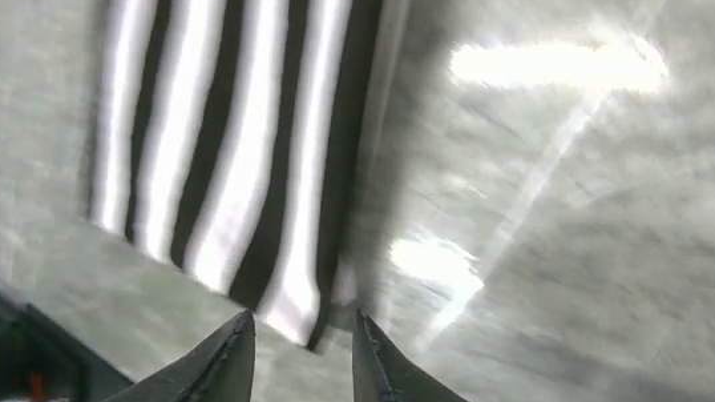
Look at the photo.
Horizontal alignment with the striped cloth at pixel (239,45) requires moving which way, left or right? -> left
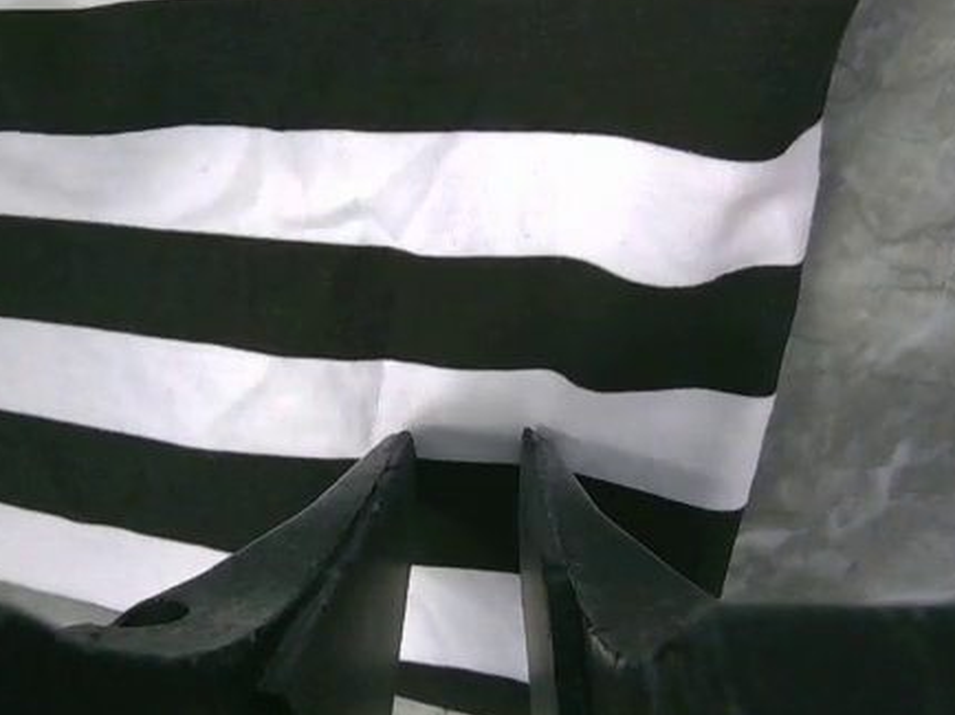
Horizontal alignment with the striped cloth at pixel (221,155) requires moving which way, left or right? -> left
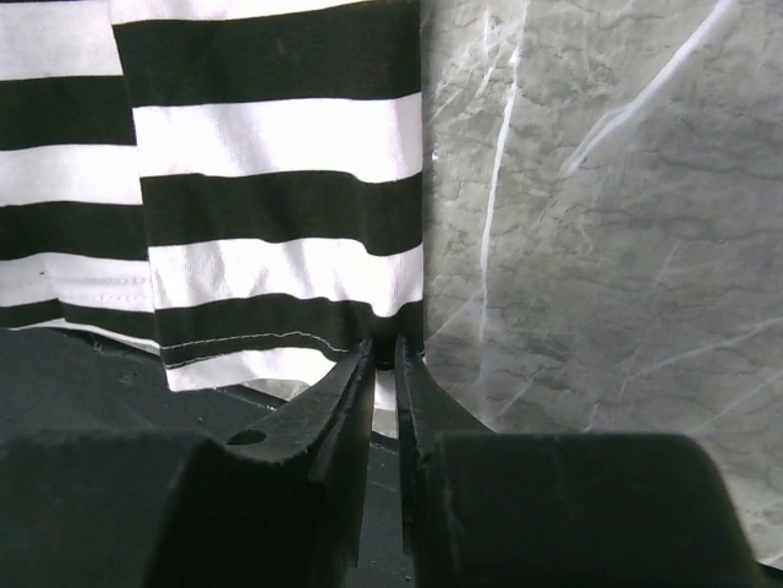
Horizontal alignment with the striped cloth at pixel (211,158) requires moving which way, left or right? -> left
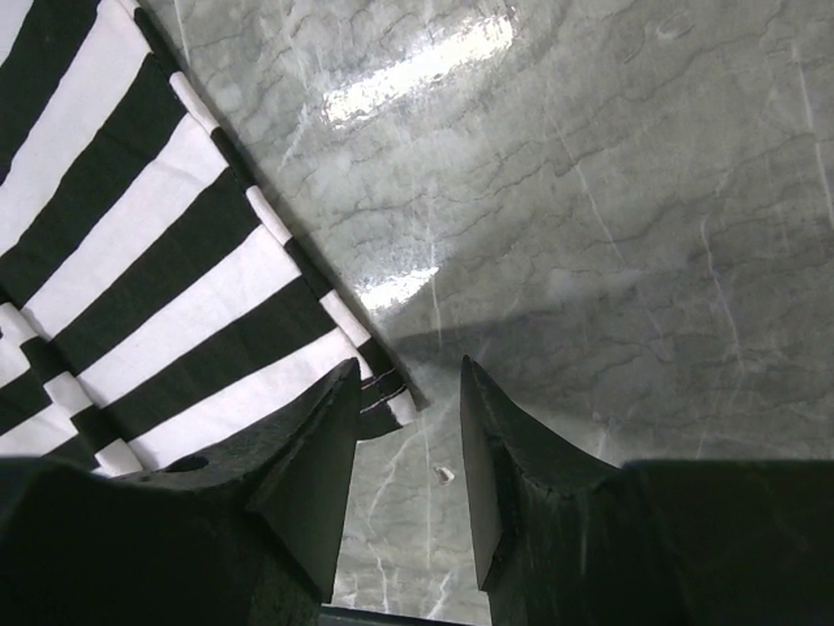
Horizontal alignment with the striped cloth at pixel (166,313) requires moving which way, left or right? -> left
